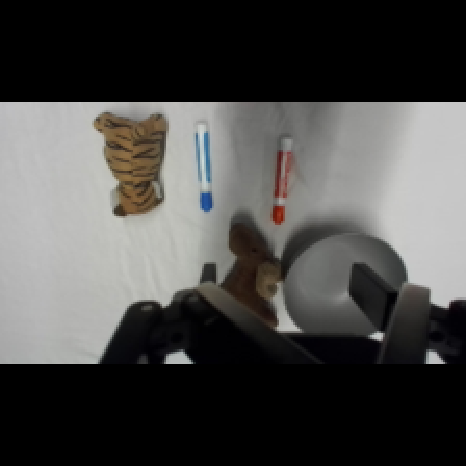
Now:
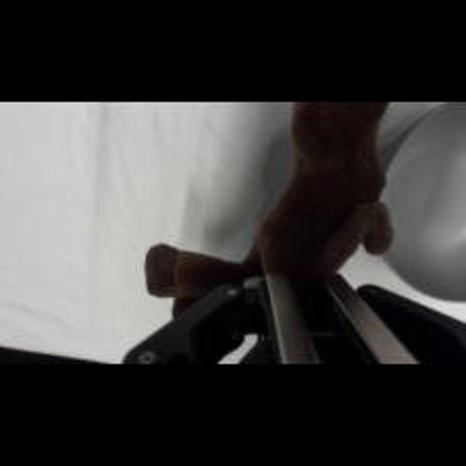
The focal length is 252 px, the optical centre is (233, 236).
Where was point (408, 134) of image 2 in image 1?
[323, 242]
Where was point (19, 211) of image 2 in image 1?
[88, 296]
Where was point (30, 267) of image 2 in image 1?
[96, 328]
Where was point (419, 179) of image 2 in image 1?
[332, 267]
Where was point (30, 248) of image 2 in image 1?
[95, 317]
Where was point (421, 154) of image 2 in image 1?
[331, 253]
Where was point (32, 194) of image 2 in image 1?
[96, 286]
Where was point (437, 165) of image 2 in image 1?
[342, 258]
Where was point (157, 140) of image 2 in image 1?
[172, 252]
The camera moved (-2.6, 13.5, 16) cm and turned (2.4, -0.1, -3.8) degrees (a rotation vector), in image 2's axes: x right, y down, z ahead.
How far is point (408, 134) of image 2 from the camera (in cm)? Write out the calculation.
Match in image 1: (323, 242)
Lens distortion: small
Corrected for the turn = (323, 242) rotated by (-2.4, 0.1, 3.8) degrees = (323, 259)
Shift in y = 259 - 134 = 125 px
Pixels from centre = 259 - 236 = 23 px
Depth = (focal length * move down - pixels from centre * move ahead) / shift = (252 * 13.5 - 23 * 16) / 125 = (3402 - 368) / 125 = 3034 / 125 = 24.3 cm
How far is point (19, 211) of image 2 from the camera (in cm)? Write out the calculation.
Match in image 1: (88, 296)
Lens distortion: small
Corrected for the turn = (88, 296) rotated by (-2.4, 0.1, 3.8) degrees = (83, 297)
Shift in y = 297 - 211 = 86 px
Pixels from centre = 297 - 236 = 61 px
Depth = (focal length * move down - pixels from centre * move ahead) / shift = (252 * 13.5 - 61 * 16) / 86 = (3402 - 976) / 86 = 2426 / 86 = 28.2 cm
